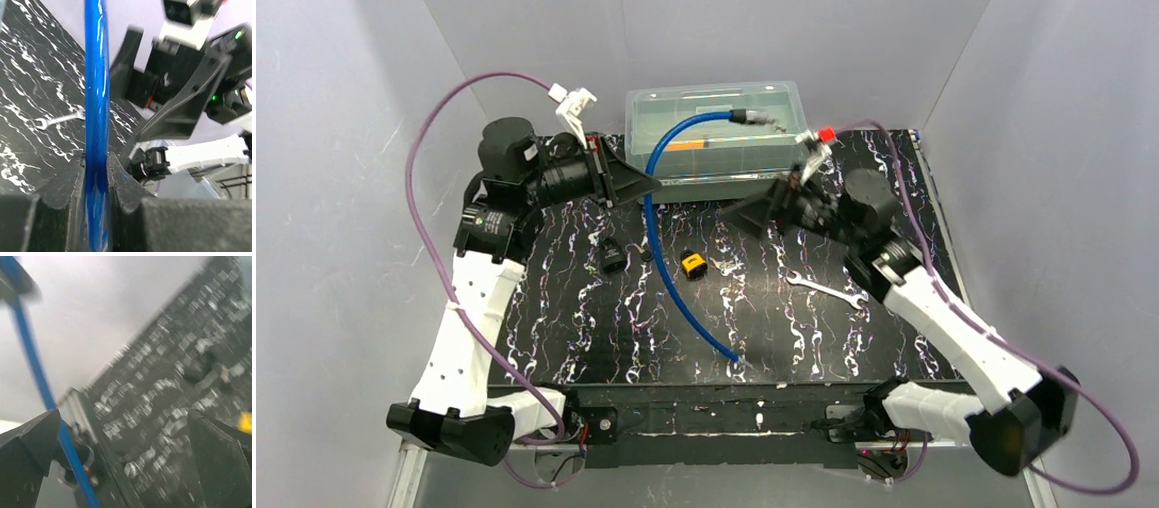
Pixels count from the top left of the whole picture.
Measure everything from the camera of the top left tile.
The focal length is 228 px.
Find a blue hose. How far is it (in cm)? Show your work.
Pixel: (96, 78)
Edge pixels: (85, 126), (108, 125)
Size in the image = √((108 − 85)² + (126 − 125)²) = 23 px
Actual size ≈ 1.2 cm
Distance = focal length × actual size / size in the image = 228 × 1.2 / 23 = 11.9 cm
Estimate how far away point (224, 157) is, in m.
0.541
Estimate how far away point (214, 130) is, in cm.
84.7
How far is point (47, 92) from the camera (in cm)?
66.7
